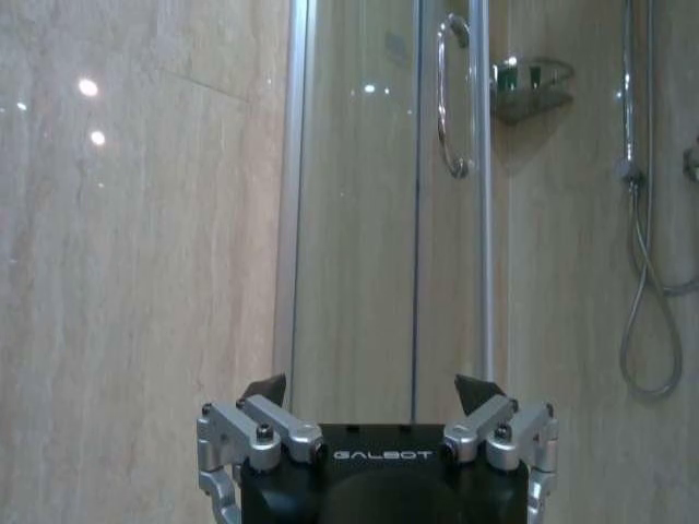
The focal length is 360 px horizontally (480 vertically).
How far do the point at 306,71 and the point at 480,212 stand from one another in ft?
1.739

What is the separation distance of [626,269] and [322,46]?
0.925 meters

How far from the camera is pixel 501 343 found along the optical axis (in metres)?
1.162

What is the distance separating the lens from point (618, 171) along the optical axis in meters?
0.999

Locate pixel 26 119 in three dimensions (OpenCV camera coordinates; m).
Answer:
(-0.509, -0.170, 0.556)

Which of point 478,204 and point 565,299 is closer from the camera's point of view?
point 478,204

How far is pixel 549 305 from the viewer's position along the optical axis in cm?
112.0

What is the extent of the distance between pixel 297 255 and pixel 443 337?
1.318 feet

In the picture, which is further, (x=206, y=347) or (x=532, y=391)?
(x=532, y=391)

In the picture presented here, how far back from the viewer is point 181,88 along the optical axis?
684 millimetres

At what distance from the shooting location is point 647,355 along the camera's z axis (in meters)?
0.920

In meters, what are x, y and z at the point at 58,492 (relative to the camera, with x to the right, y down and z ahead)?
(-0.464, 0.272, 0.559)

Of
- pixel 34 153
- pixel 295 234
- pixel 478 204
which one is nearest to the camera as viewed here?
pixel 478 204

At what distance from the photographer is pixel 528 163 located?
1.222 metres

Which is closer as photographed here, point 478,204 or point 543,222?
point 478,204

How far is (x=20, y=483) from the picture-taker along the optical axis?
21.13 inches

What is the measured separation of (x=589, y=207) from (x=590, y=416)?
459 mm

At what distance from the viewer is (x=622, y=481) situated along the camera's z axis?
0.930m

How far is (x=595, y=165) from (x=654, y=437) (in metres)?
0.577

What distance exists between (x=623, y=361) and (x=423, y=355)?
831 mm

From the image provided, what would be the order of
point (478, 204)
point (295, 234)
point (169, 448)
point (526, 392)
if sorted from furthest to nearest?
point (526, 392) > point (295, 234) > point (169, 448) > point (478, 204)

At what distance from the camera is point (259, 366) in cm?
74.5

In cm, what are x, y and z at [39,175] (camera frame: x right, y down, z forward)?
(-49.4, -10.6, 56.1)
